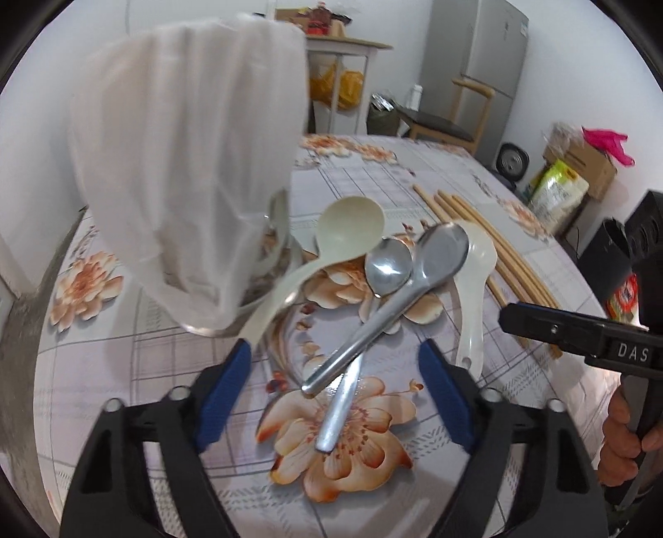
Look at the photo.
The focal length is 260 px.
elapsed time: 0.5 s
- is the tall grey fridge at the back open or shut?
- it's shut
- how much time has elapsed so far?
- 0.5 s has elapsed.
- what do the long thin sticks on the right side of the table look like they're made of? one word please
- wood
- Compare the depth of the spot at (x=378, y=317) and point (x=393, y=64). Which is farther?
- Point (x=393, y=64).
- dist the spot at (x=378, y=317) to point (x=393, y=64)? I need it in cm.
- 230.9 cm.
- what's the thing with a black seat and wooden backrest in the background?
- a chair
